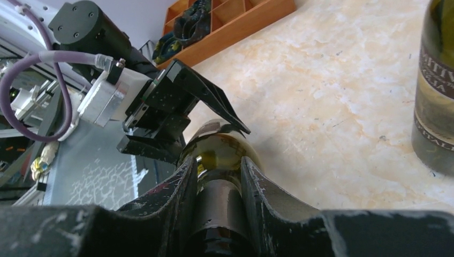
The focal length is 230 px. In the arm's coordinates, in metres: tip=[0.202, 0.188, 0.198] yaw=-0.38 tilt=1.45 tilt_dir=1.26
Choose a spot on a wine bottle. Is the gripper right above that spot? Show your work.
Wine bottle: at (432, 133)
Spot straight below the gripper: (226, 165)
Error right in the picture ~ 0.134 m
Error up in the picture ~ 0.030 m
Picture right, in the arm's axes = (cos(yaw), sin(yaw)) = (cos(-0.38), sin(-0.38)) = (0.929, -0.371)
Picture up, in the arm's axes = (-sin(yaw), cos(yaw)) = (0.371, 0.929)
Move = error right * picture right + error up * picture up = 0.134 * (0.929, -0.371) + 0.030 * (0.371, 0.929) = (0.136, -0.022) m
Goal = tip + move = (0.202, 0.188) + (0.136, -0.022) = (0.338, 0.166) m
Distance to move = sqrt(0.136**2 + (-0.022)**2) = 0.138 m
Lined up (within 0.02 m)? 0.138 >= 0.02, so no
